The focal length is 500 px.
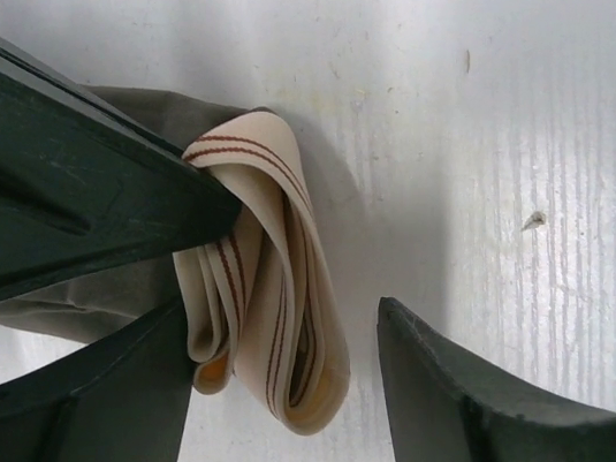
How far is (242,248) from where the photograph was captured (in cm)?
13.1

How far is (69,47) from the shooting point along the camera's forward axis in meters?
0.171

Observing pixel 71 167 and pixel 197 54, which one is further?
pixel 197 54

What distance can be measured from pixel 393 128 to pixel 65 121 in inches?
3.61

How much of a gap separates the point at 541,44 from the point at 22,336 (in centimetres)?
20.7

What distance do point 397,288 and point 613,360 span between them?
6.7cm

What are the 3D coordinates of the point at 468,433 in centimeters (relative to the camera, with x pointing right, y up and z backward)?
(2.1, -2.6, -6.3)

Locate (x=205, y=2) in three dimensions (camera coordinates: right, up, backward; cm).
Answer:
(-3.2, 7.2, -15.9)

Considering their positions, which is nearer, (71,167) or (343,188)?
(71,167)

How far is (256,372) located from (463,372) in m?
0.070

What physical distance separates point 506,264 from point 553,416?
94 millimetres

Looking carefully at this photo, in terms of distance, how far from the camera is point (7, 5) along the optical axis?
0.174 meters

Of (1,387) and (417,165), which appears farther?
(417,165)

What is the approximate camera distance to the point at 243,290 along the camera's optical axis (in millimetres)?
134

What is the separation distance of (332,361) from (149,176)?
0.241ft

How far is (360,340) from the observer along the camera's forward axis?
16.3cm

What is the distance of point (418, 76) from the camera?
14.8cm

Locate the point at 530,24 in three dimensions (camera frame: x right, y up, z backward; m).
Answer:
(0.062, 0.057, -0.140)

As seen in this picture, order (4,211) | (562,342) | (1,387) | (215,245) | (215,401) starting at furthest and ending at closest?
(215,401) → (562,342) → (215,245) → (4,211) → (1,387)

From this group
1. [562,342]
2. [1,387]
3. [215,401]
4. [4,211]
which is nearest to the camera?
[1,387]

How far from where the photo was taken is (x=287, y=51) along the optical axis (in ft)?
0.510

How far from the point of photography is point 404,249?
0.511 ft

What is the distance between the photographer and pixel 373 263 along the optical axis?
0.520 ft
